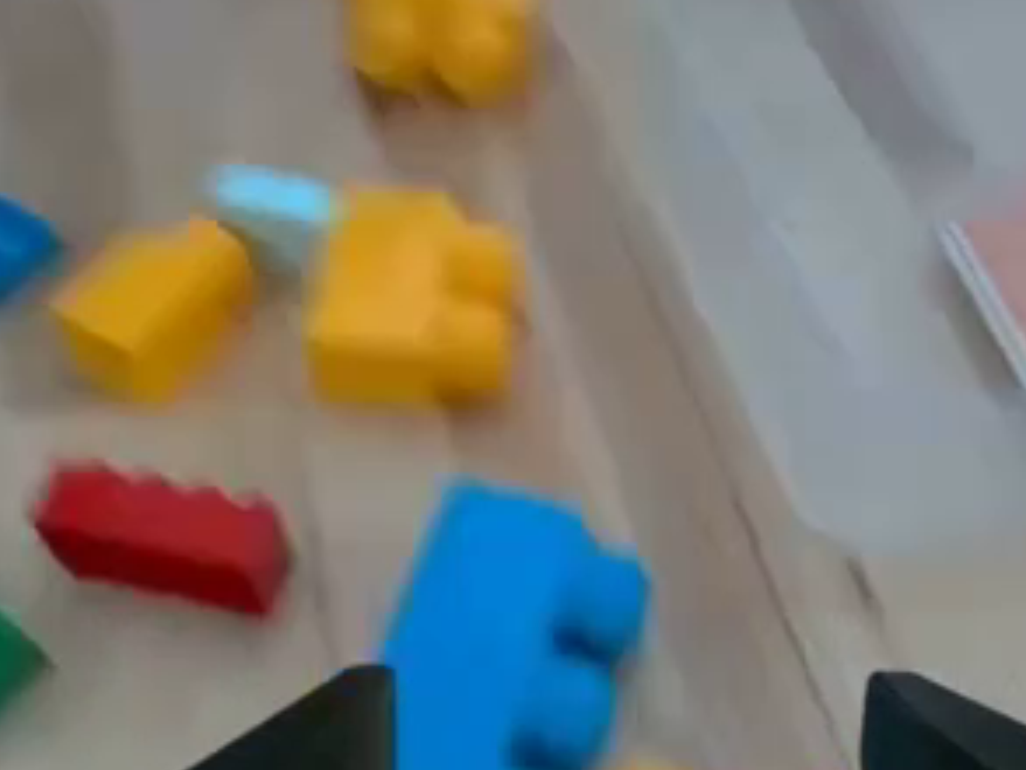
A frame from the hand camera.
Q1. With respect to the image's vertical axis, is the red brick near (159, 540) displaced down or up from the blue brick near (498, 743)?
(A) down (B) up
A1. B

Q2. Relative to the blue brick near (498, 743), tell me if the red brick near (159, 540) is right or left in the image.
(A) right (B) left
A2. B

